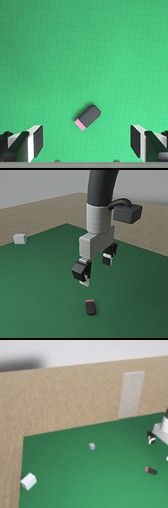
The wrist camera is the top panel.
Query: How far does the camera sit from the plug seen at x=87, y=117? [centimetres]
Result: roughly 26 cm
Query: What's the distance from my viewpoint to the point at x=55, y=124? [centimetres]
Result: roughly 27 cm
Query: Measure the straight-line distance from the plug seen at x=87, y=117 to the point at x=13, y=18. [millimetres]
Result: roughly 234 mm
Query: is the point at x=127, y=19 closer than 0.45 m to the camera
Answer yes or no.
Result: yes
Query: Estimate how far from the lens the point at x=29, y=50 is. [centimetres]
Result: roughly 27 cm
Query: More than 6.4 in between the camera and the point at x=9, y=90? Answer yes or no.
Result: yes
